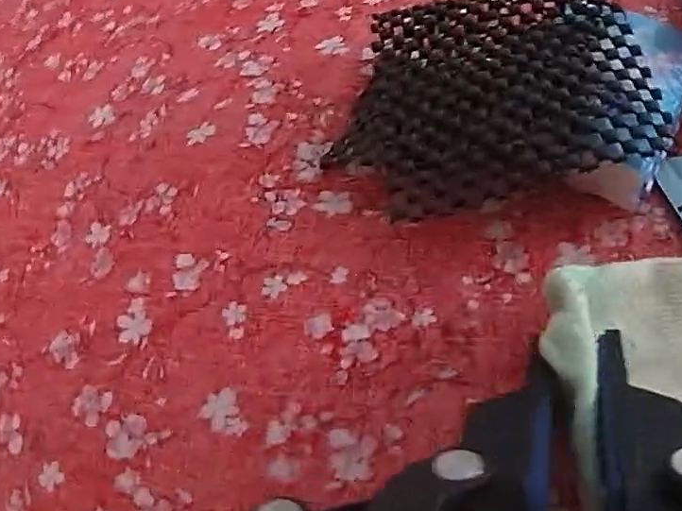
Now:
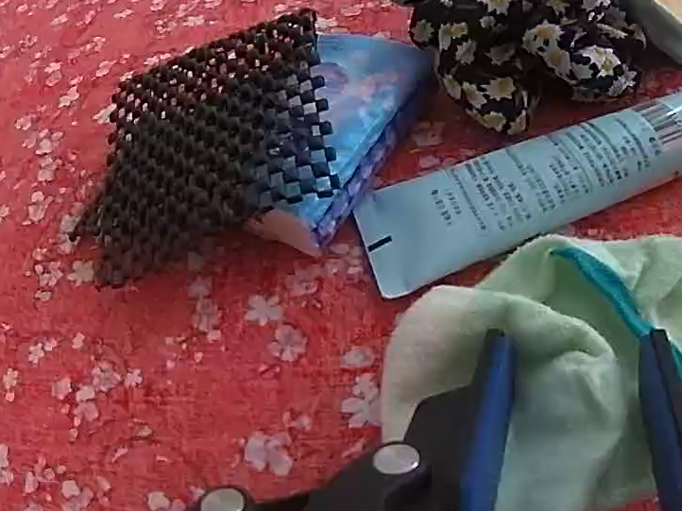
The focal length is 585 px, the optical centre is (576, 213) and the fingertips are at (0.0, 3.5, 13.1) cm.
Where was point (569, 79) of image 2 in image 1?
out of view
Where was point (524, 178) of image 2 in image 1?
out of view
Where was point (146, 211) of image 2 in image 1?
[451, 146]
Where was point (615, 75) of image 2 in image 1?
out of view
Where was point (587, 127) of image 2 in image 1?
out of view
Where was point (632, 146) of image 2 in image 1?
out of view
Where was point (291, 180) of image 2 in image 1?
[639, 136]
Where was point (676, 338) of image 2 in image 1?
out of view
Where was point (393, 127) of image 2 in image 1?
out of view
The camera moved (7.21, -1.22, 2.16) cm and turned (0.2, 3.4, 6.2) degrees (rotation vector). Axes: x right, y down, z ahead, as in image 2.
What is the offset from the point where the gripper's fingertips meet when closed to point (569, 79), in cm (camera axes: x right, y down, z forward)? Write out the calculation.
In image 1: out of view, so can't triangulate
Estimated depth ≈ 16.6 cm
Right of the camera = (x - centre x) × depth / focal length = (569 - 576) × 16.6 / 585 = -0.2 cm
Down from the camera = (y - centre y) × depth / focal length = (79 - 213) × 16.6 / 585 = -3.8 cm
From the fingertips = (right, down, depth) - fingertips = (-0.2, -3.8, 16.6) - (0.0, 3.5, 13.1) = (-0.2, -7.3, 3.5) cm
Between the fingers? no
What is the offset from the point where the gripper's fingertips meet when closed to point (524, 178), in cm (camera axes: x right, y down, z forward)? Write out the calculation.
In image 1: out of view, so can't triangulate
Estimated depth ≈ 15.1 cm
Right of the camera = (x - centre x) × depth / focal length = (524 - 576) × 15.1 / 585 = -1.3 cm
Down from the camera = (y - centre y) × depth / focal length = (178 - 213) × 15.1 / 585 = -0.9 cm
From the fingertips = (right, down, depth) - fingertips = (-1.3, -0.9, 15.1) - (0.0, 3.5, 13.1) = (-1.3, -4.4, 2.0) cm
Between the fingers? no
